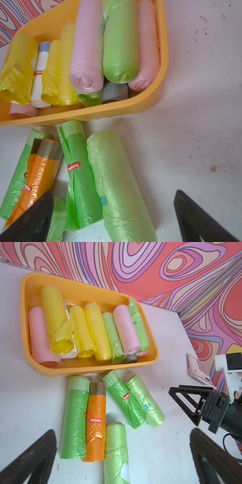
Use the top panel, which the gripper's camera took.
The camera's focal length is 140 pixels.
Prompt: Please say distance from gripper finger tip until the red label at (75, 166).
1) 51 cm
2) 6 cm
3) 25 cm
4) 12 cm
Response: 4)

